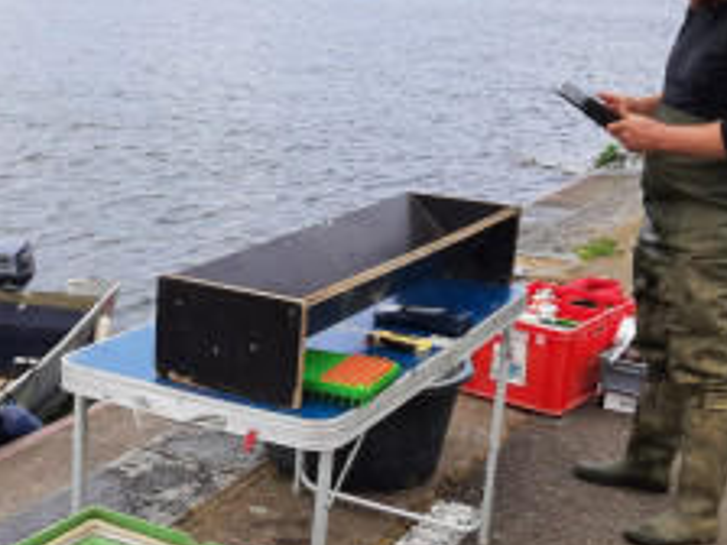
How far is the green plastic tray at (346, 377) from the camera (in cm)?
427.0
